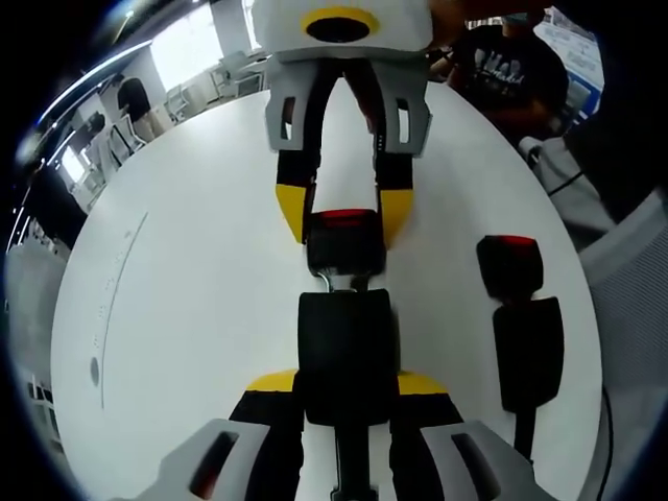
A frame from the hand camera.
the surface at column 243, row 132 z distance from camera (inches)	11.3
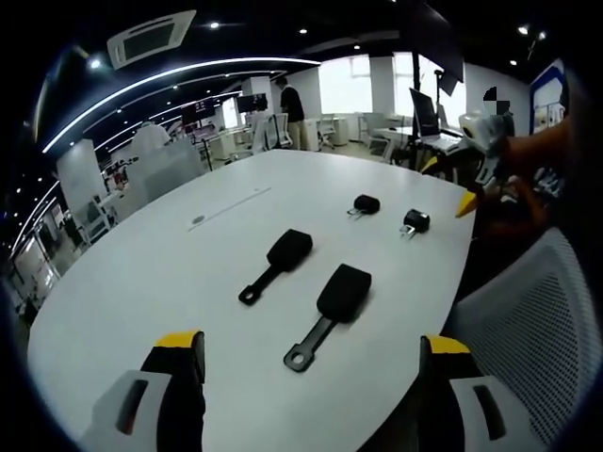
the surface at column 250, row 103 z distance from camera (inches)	105.6
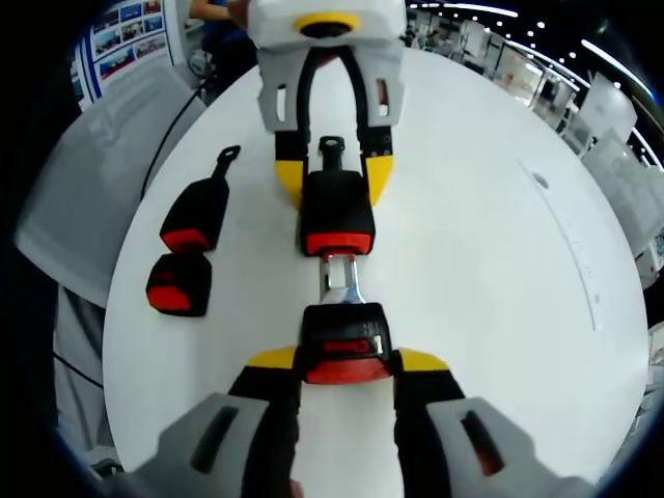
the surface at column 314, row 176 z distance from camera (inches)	6.7
